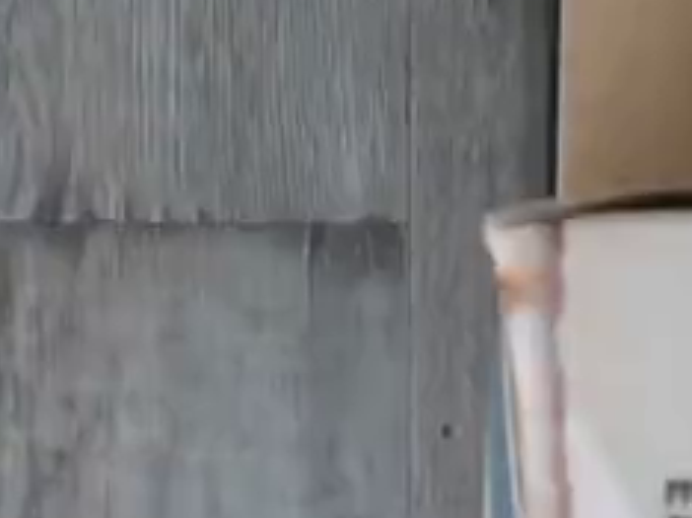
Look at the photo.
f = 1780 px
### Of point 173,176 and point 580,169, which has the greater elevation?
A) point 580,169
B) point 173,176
A

